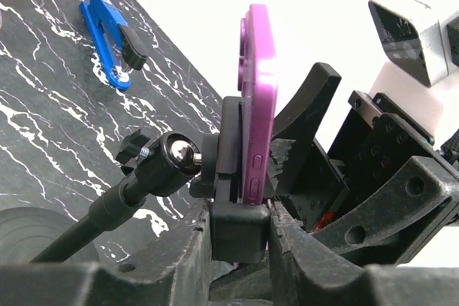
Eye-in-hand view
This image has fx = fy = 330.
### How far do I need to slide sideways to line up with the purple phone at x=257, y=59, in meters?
Right by 0.006 m

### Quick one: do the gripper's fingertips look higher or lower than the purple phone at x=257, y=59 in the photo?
Lower

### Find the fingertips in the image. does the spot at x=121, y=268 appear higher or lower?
Lower

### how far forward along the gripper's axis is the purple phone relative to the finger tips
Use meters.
Approximately 0.011 m

